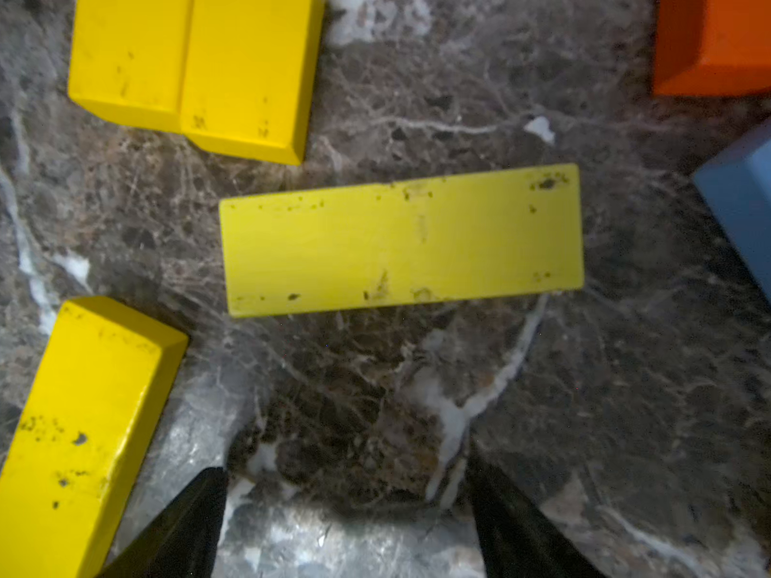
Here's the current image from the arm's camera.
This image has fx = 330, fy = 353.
1. How would the gripper need to translate, in its own coordinates, for its tips to touch the loose yellow block? Answer in a sentence.
Move the gripper 1.4 centimetres to the right, 6.3 centimetres up and 1.6 centimetres forward.
